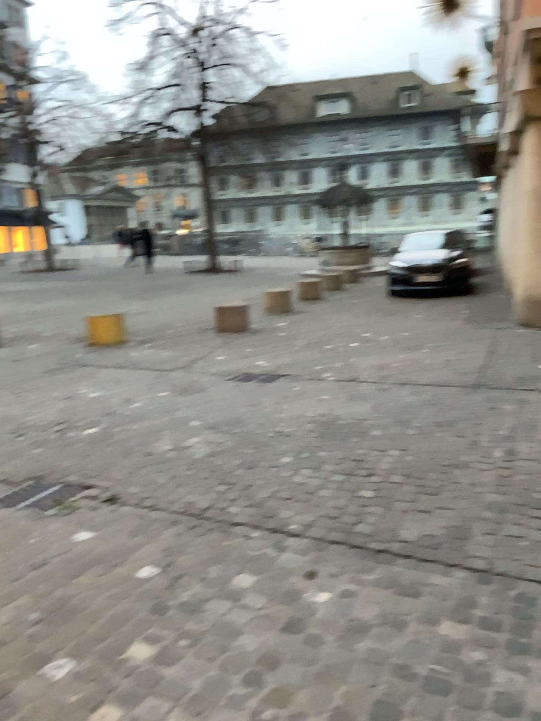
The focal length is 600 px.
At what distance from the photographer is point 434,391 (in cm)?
495

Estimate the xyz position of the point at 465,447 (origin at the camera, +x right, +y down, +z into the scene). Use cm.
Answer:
(121, 59, 374)

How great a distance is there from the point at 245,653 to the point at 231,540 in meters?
0.82

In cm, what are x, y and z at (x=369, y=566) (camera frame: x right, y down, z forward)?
(42, 90, 254)

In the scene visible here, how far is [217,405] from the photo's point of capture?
497 cm

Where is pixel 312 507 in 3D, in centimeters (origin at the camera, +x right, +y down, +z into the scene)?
(23, 80, 313)

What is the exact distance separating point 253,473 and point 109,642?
62.2 inches

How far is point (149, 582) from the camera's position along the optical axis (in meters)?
2.51

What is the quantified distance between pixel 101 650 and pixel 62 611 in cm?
34

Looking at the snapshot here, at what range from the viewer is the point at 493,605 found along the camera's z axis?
223 cm

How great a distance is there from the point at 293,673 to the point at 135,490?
1795mm

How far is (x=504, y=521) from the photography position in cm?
282

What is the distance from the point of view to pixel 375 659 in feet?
6.45

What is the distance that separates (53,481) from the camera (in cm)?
369

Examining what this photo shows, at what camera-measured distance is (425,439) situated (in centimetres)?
395

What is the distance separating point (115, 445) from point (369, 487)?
187cm

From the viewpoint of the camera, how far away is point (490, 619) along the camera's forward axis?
2154 millimetres
